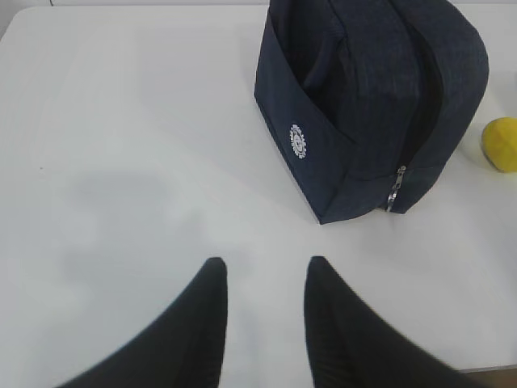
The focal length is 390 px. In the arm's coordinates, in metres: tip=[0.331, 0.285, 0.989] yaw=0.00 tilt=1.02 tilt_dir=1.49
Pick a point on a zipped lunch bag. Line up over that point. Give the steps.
Zipped lunch bag: at (363, 97)
Going straight down, the gripper lands: below the picture
Gap right in the picture ≈ 0.071 m
Gap up in the picture ≈ 0.155 m
Picture right, in the arm's axes = (cos(yaw), sin(yaw)) = (cos(0.00), sin(0.00)) = (1.000, 0.000)
Picture up, in the arm's axes = (-sin(yaw), cos(yaw)) = (0.000, 1.000)
Move = gap right × picture right + gap up × picture up = 0.071 × (1.000, 0.000) + 0.155 × (0.000, 1.000) = (0.071, 0.155) m
New position = tip + move = (0.331, 0.285) + (0.071, 0.155) = (0.402, 0.440) m
Length of the move = √(0.071² + 0.155²) = 0.170 m
Already lined up (within 0.02 m)? 0.170 ≥ 0.02, so no
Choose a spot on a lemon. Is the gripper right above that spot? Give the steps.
Lemon: at (501, 145)
Going straight down, the gripper lands: below the picture
Gap right in the picture ≈ 0.265 m
Gap up in the picture ≈ 0.236 m
Picture right, in the arm's axes = (cos(yaw), sin(yaw)) = (cos(0.00), sin(0.00)) = (1.000, 0.000)
Picture up, in the arm's axes = (-sin(yaw), cos(yaw)) = (0.000, 1.000)
Move = gap right × picture right + gap up × picture up = 0.265 × (1.000, 0.000) + 0.236 × (0.000, 1.000) = (0.265, 0.236) m
New position = tip + move = (0.331, 0.285) + (0.265, 0.236) = (0.596, 0.521) m
Length of the move = √(0.265² + 0.236²) = 0.355 m
Lined up (within 0.02 m)? 0.355 ≥ 0.02, so no
